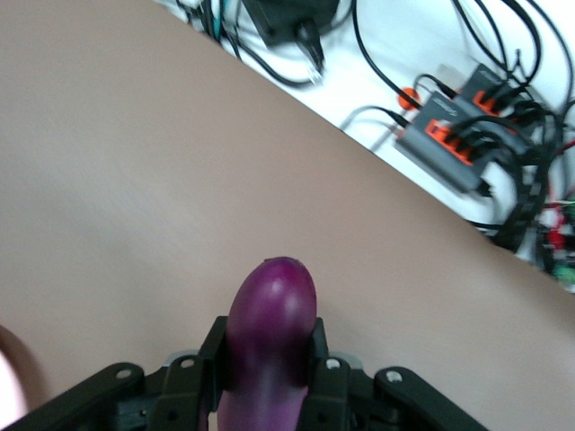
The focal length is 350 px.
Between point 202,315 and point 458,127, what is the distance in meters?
0.305

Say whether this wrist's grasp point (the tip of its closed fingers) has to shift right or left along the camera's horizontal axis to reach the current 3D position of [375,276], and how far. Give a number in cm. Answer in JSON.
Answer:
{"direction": "right", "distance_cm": 9.3}

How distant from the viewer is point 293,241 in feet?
1.091

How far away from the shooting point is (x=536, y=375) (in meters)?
0.352

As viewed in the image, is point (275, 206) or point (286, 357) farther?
point (275, 206)

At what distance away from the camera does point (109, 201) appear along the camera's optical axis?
0.311 meters

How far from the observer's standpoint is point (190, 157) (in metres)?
0.329

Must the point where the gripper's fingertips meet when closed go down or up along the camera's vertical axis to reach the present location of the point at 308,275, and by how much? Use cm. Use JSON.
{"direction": "up", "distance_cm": 3.9}

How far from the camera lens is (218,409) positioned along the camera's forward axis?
0.480 ft

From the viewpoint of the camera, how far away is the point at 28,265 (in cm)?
29.3

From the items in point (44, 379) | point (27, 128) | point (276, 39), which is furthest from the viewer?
point (276, 39)

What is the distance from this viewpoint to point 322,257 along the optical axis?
1.098 ft

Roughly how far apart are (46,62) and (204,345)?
0.332m

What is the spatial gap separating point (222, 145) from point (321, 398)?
0.919 feet

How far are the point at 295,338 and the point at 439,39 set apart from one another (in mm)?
401

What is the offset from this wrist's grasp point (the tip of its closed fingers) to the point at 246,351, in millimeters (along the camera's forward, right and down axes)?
(-32, -6, -12)

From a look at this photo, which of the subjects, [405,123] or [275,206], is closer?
[275,206]

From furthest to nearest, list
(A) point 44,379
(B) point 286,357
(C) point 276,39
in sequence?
1. (C) point 276,39
2. (A) point 44,379
3. (B) point 286,357

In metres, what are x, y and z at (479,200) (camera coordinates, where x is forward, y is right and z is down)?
(0.370, 0.202, -0.020)

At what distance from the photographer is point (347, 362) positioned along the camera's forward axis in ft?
0.394

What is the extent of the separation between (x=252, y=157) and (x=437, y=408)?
0.916ft

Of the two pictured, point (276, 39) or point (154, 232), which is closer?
point (154, 232)

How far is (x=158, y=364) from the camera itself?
0.298m

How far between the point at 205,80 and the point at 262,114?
0.066 metres

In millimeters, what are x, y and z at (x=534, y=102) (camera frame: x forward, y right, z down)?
(372, 263, -126)

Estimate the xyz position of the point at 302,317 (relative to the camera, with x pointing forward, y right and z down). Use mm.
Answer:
(134, 5, 38)

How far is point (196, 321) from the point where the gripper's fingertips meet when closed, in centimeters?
16.4
